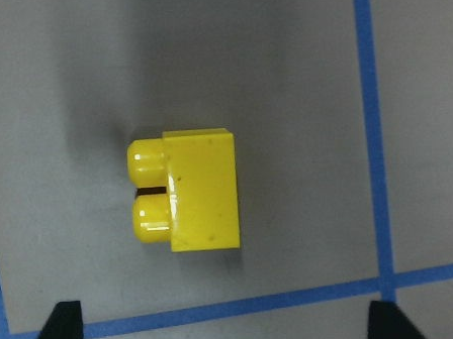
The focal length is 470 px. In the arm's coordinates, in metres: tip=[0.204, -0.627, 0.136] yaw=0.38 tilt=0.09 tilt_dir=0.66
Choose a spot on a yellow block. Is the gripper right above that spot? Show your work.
Yellow block: pixel (194, 215)
Spot straight below the gripper: (201, 233)
Gap right in the image ≈ -0.003 m
Gap up in the image ≈ 0.011 m
Image right, in the arm's axes = (cos(yaw), sin(yaw)) = (cos(0.38), sin(0.38)) = (0.929, 0.371)
Image up, in the arm's axes = (-sin(yaw), cos(yaw)) = (-0.371, 0.929)
Move = gap right × image right + gap up × image up = -0.003 × (0.929, 0.371) + 0.011 × (-0.371, 0.929) = (-0.007, 0.009) m
New position = tip + move = (0.204, -0.627) + (-0.007, 0.009) = (0.197, -0.618) m
Distance to move = √((-0.007)² + 0.009²) = 0.011 m
Lined up (within 0.02 m)? 0.011 < 0.02, so yes
